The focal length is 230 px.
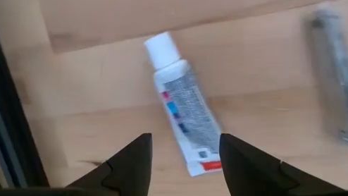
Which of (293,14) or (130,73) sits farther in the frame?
(130,73)

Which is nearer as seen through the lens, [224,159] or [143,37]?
[224,159]

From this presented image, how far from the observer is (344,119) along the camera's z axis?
14.4 cm

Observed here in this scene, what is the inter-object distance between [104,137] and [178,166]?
0.207 feet

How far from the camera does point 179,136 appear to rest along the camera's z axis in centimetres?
15.7

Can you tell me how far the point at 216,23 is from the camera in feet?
0.471

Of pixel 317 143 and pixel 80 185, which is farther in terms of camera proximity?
pixel 317 143

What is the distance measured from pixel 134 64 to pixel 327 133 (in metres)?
0.135

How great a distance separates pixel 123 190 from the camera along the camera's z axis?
0.062m

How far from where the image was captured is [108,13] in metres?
0.154

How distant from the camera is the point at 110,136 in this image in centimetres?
18.1

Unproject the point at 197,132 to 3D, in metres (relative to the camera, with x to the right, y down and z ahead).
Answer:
(0.016, 0.023, 0.152)

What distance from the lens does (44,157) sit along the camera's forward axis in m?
0.200

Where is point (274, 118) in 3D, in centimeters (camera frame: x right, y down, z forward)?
(6.6, 1.4, 15.2)

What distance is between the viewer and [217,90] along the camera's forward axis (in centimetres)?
15.5

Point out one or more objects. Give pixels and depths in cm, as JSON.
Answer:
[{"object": "toothpaste tube", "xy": [182, 105], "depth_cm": 14.6}, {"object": "table", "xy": [263, 5], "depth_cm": 13.6}]

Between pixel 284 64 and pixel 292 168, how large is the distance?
0.292ft

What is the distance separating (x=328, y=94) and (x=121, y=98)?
13.7 cm
